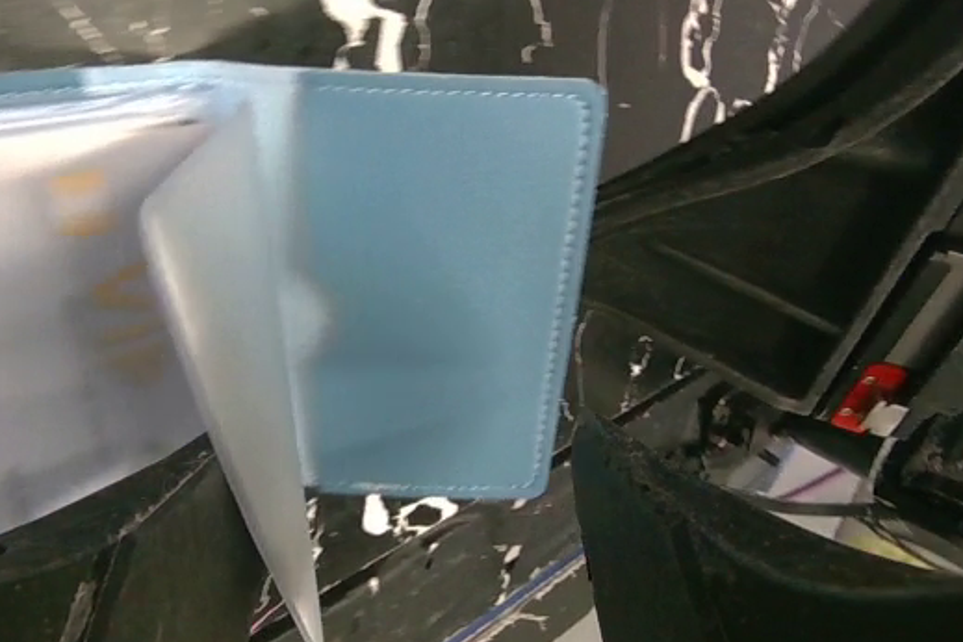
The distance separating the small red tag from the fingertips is 0.102 metres.
